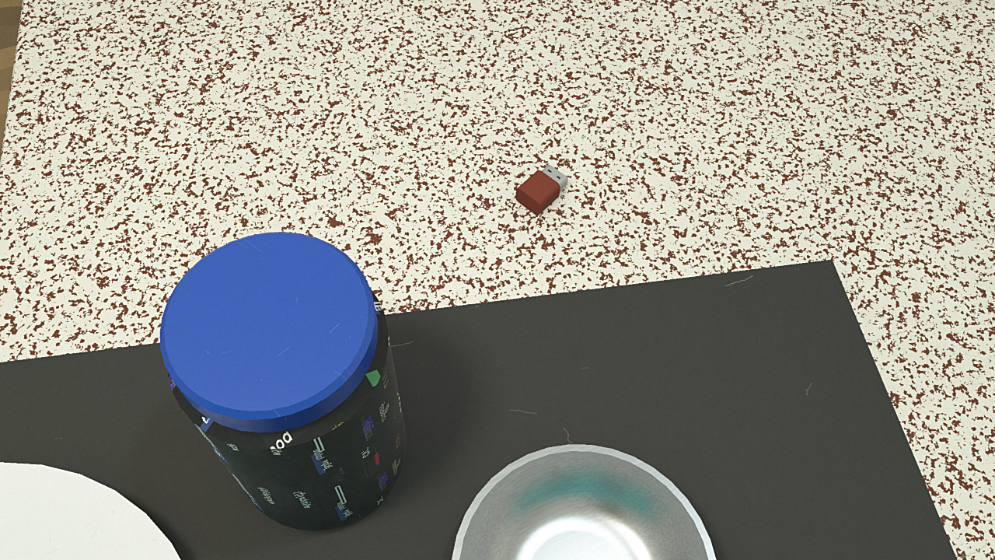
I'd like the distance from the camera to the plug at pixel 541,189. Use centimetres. 45.2 centimeters
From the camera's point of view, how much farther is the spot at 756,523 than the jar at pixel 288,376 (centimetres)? 10.9 centimeters
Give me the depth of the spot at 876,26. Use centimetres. 54.0 centimeters
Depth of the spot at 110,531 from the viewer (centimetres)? 35.1 centimeters
